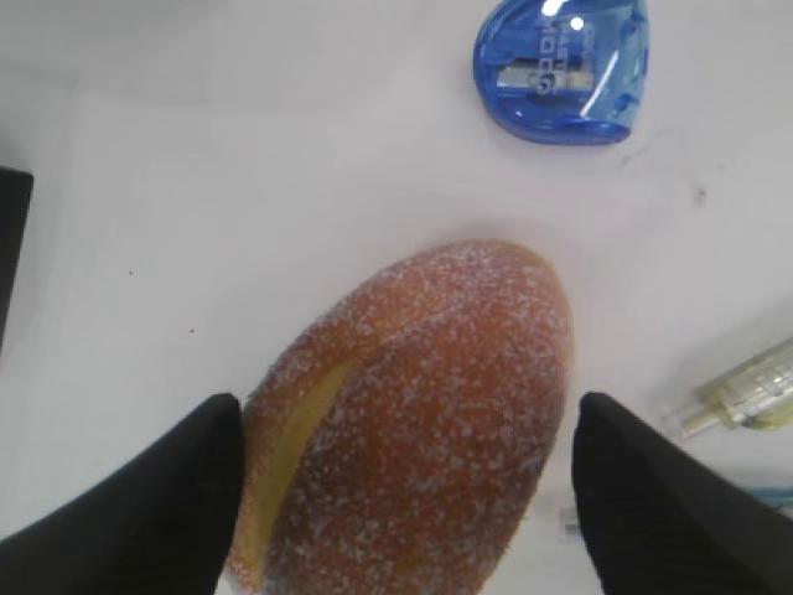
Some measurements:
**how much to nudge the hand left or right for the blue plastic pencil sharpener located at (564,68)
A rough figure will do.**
right 3 cm

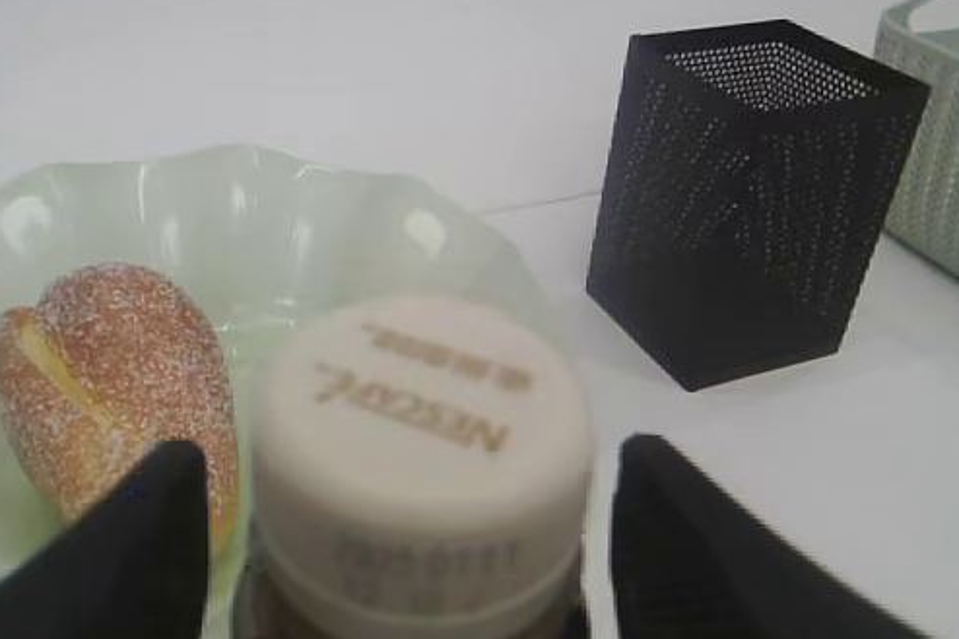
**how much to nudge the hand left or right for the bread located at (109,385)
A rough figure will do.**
left 8 cm

